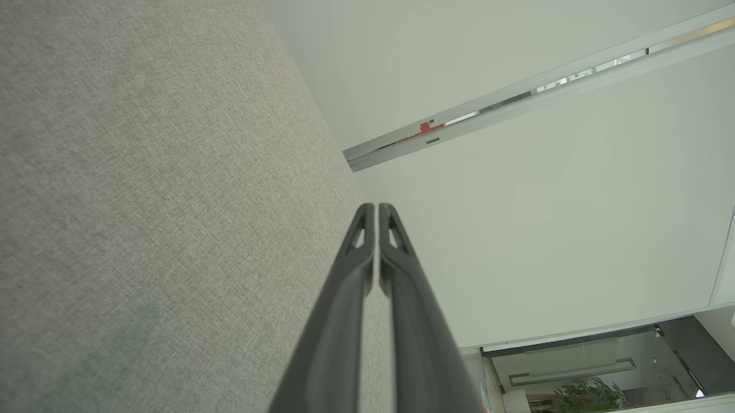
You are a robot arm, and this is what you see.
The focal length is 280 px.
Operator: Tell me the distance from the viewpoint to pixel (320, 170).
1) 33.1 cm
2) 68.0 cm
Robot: 1
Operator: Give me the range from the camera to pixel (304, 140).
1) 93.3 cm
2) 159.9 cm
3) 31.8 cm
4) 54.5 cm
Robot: 3
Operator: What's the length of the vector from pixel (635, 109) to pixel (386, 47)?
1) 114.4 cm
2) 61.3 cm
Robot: 2
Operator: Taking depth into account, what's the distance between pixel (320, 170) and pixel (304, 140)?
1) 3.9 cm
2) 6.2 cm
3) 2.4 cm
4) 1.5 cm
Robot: 1
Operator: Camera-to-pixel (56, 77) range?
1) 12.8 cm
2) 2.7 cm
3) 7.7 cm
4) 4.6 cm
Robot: 1
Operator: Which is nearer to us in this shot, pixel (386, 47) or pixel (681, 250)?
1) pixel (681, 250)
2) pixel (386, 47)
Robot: 2
